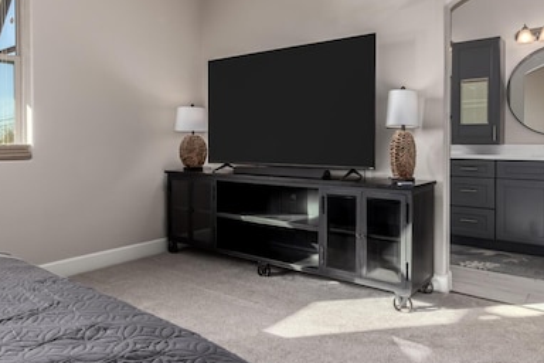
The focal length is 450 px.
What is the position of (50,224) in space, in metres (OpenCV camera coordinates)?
(-1.65, 0.31, 3.41)

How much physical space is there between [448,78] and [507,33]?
2.04 metres

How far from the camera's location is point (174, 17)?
4.20 meters

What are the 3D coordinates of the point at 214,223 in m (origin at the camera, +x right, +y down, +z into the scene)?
(-0.48, 0.34, 3.83)

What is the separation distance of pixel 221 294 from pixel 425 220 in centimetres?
145

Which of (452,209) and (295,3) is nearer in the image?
(295,3)

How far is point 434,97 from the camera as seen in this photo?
3.10 m

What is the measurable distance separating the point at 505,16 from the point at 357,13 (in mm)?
2101

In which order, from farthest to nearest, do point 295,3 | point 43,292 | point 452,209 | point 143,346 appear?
point 452,209 → point 295,3 → point 43,292 → point 143,346

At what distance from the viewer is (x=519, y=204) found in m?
4.16

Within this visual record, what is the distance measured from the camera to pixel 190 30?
436 centimetres

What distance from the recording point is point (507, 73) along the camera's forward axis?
4564 millimetres

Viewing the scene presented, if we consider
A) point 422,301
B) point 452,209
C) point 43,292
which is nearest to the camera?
point 43,292

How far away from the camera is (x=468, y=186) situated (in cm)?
444

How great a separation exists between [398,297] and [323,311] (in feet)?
1.57

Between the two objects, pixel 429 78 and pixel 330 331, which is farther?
pixel 429 78

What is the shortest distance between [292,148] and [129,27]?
177 cm

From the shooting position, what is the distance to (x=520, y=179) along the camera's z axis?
162 inches

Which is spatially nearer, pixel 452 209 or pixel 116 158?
pixel 116 158

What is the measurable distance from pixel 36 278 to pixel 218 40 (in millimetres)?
3269

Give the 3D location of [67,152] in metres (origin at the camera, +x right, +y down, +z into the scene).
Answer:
(-1.57, -0.23, 3.47)

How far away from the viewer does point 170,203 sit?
13.8ft

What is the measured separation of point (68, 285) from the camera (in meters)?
1.49
